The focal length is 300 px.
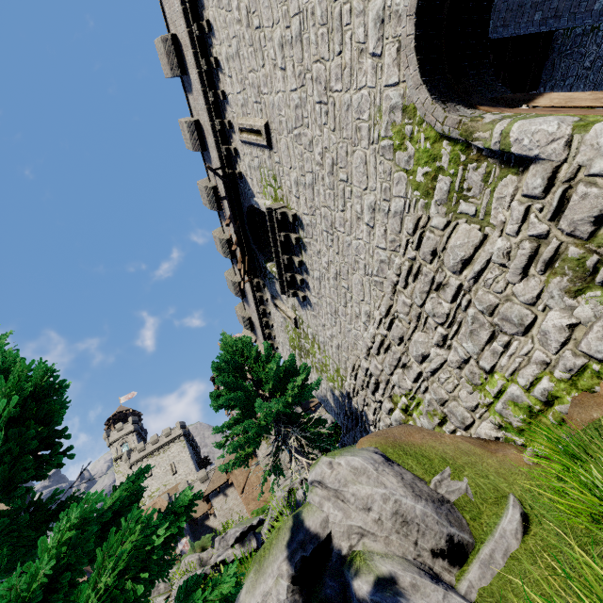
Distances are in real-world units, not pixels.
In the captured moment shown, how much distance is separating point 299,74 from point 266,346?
9581 mm

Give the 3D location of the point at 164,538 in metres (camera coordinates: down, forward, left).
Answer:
(2.00, 2.55, 1.16)

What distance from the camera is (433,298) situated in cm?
665

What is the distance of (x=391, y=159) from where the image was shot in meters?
6.53

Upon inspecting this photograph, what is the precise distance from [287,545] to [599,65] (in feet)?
80.8

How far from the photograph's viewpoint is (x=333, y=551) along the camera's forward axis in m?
4.98

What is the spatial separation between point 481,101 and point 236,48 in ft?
27.0

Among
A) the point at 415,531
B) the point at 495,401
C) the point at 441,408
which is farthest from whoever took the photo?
the point at 441,408

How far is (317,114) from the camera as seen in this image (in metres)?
7.89

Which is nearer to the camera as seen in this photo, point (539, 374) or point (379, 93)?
point (539, 374)

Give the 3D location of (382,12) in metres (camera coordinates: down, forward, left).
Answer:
(-5.17, 5.40, -1.46)

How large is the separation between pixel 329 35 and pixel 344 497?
30.4 feet

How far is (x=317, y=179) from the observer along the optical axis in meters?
8.99

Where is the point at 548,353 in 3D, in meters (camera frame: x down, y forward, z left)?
(0.81, 4.67, -3.83)

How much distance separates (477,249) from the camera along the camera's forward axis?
547 centimetres

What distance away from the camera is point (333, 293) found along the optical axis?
11.0 m

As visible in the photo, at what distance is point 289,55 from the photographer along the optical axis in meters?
7.83

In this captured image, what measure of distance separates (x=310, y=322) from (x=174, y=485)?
54.2 metres

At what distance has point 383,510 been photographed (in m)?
4.52

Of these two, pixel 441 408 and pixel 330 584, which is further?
pixel 441 408

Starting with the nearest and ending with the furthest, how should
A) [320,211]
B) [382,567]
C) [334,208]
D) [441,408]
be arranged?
[382,567] → [441,408] → [334,208] → [320,211]

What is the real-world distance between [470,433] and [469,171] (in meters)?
5.36
